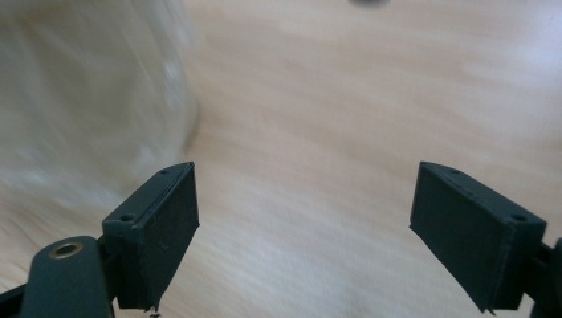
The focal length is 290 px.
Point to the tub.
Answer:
(85, 100)

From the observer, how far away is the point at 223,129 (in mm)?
217

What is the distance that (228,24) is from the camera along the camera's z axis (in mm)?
302

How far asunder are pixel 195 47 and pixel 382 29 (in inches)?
7.27

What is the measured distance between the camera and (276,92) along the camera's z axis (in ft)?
0.78

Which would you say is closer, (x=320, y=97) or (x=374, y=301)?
(x=374, y=301)

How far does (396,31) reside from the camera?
0.918 ft

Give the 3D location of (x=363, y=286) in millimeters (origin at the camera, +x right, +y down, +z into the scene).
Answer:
(44, 67, 150)

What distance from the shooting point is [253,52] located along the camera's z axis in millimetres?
272

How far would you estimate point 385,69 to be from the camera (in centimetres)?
24.7

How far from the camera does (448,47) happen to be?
0.855ft

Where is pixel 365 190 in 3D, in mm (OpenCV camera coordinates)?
(53, 20, 181)

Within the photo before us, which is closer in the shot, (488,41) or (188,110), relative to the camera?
(188,110)

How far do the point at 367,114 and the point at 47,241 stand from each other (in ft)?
0.75

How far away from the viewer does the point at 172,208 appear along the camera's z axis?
0.265ft

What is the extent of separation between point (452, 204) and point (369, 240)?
0.09 metres

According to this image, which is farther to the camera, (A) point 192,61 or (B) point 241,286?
(A) point 192,61

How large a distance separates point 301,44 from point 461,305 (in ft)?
0.78
